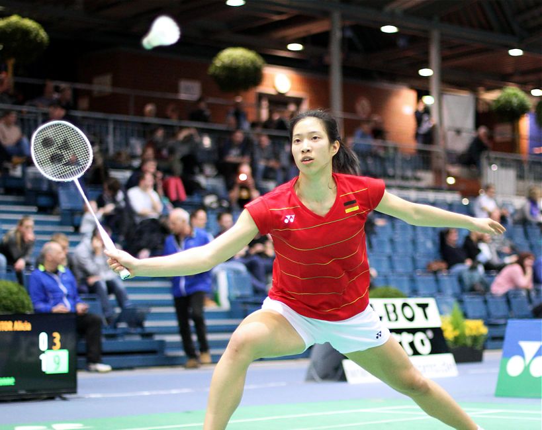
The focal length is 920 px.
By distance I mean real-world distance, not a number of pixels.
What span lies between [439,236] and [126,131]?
6780 millimetres

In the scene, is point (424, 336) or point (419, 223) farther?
point (424, 336)

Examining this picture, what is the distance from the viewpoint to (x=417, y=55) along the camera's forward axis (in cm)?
2648

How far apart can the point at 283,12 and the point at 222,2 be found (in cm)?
163

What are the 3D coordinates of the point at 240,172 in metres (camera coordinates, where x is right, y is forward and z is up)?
(-0.56, 16.80, 0.77)

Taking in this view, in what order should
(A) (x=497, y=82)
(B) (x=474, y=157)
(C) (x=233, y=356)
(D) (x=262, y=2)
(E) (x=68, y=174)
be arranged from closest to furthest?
1. (C) (x=233, y=356)
2. (E) (x=68, y=174)
3. (D) (x=262, y=2)
4. (B) (x=474, y=157)
5. (A) (x=497, y=82)

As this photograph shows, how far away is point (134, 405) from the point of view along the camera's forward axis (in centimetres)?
864

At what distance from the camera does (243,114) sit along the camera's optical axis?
64.0 ft

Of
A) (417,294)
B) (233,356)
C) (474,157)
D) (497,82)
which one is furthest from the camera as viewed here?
(497,82)

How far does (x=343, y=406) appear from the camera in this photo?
8.64 meters

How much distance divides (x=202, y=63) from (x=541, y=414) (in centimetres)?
1890

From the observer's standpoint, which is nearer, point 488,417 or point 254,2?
point 488,417

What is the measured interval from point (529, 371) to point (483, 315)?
309 inches

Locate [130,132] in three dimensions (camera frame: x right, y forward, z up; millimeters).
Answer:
(-2767, 18062, 1617)

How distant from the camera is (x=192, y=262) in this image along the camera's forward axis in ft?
14.4

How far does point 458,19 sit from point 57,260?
16.3 meters

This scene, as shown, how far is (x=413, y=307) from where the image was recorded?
11.5 metres

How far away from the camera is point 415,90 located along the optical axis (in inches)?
1213

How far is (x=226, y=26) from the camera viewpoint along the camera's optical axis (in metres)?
22.8

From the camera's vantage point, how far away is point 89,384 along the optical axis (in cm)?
1049

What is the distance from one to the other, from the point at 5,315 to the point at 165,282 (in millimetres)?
6302

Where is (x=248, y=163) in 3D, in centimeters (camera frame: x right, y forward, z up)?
(-42, 1736, 98)

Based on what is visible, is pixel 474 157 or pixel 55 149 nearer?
pixel 55 149
